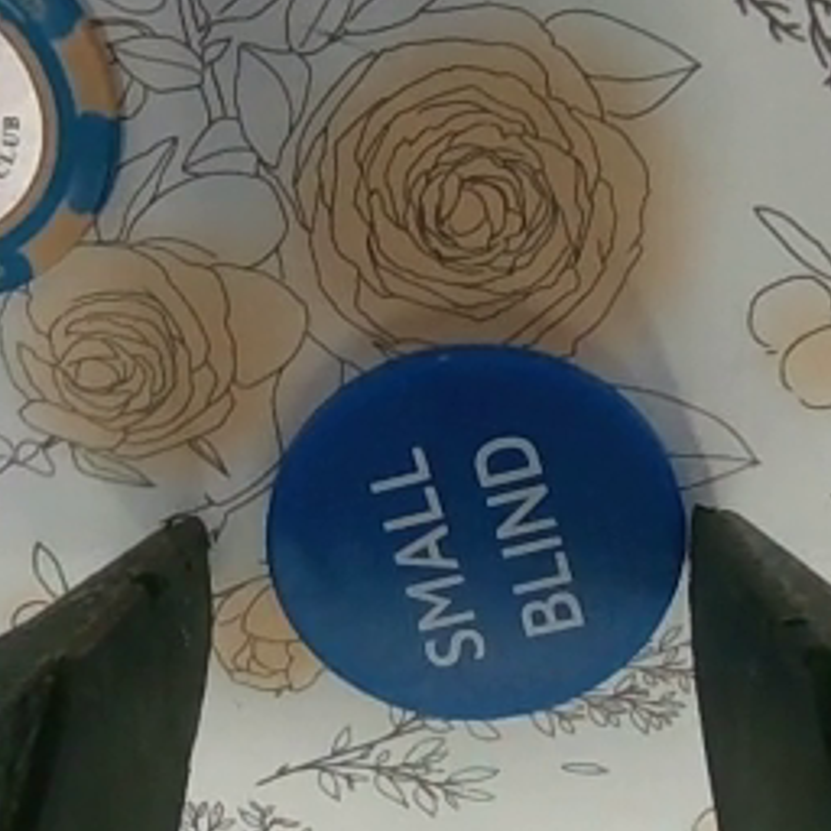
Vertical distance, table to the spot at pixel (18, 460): 0.0 centimeters
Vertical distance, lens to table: 13.2 centimeters
